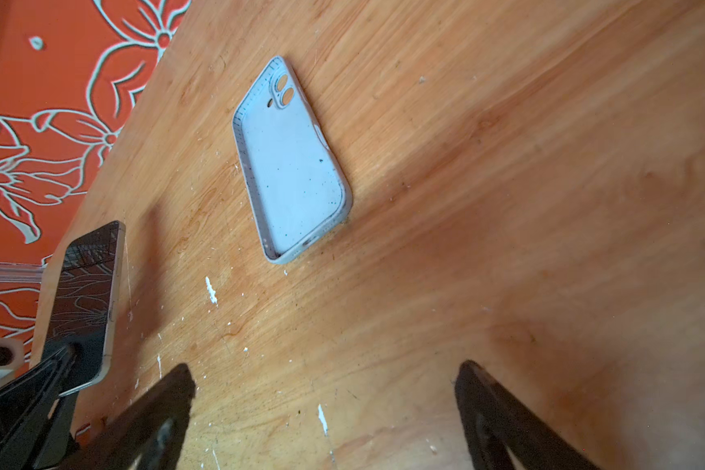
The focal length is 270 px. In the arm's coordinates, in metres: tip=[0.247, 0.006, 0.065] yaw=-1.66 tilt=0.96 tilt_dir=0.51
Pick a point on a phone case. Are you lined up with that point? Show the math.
Phone case: pixel (295, 180)
Where the gripper would land if lowered straight down: (389, 353)
Gap right in the image ≈ -0.062 m
Gap up in the image ≈ 0.101 m
Image right, in the arm's axes = (cos(yaw), sin(yaw)) = (cos(-1.66), sin(-1.66)) = (-0.089, -0.996)
Image up, in the arm's axes = (-sin(yaw), cos(yaw)) = (0.996, -0.089)
Move = gap right * image right + gap up * image up = -0.062 * (-0.089, -0.996) + 0.101 * (0.996, -0.089) = (0.106, 0.053) m
Goal = tip + move = (0.247, 0.006) + (0.106, 0.053) = (0.353, 0.059) m
Length of the move = sqrt(0.106^2 + 0.053^2) = 0.119 m
Lined up (within 0.02 m)? 0.119 >= 0.02, so no
